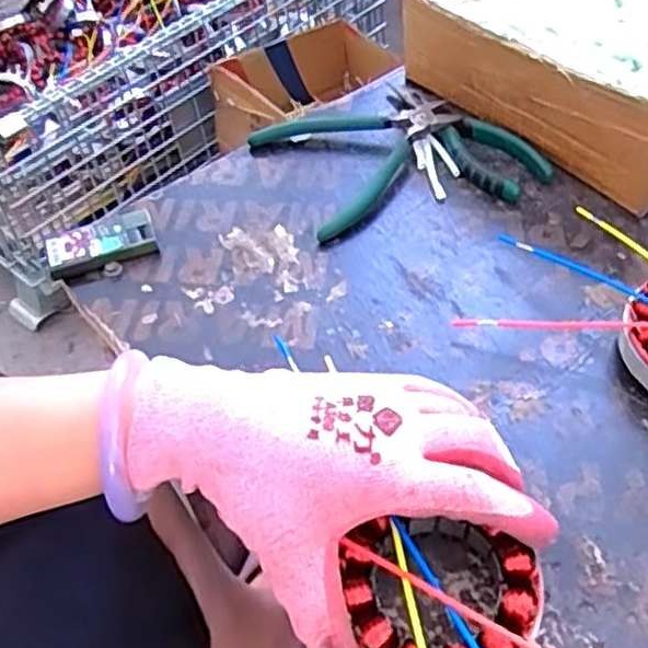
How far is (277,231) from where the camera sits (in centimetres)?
50.5

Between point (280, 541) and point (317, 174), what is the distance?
29.6cm

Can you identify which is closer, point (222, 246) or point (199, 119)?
point (222, 246)

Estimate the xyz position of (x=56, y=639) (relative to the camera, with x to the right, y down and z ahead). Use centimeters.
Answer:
(-11.6, 13.6, 36.6)

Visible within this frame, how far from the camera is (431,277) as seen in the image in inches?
18.75

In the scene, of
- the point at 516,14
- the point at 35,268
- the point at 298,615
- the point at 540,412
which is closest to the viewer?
the point at 298,615

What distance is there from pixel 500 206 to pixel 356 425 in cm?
24.6

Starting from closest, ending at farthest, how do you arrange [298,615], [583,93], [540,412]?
[298,615] → [540,412] → [583,93]

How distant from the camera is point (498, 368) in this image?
0.434m

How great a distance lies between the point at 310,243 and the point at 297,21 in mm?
893

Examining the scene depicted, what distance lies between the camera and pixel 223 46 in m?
1.196

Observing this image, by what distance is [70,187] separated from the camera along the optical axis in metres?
1.113

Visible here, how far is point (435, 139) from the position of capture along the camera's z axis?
1.770 ft

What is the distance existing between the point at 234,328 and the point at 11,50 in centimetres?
117.7

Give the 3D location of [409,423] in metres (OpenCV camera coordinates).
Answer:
(0.037, 0.041, 0.331)

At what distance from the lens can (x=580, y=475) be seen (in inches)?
15.29

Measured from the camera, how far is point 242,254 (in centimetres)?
49.6

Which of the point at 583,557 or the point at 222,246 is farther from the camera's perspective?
the point at 222,246

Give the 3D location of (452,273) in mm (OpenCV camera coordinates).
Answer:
(82, -33, 478)

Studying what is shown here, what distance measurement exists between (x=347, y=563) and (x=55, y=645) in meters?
0.135

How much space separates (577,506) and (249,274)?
9.32 inches

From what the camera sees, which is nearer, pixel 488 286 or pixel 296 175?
pixel 488 286

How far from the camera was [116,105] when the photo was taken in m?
1.094
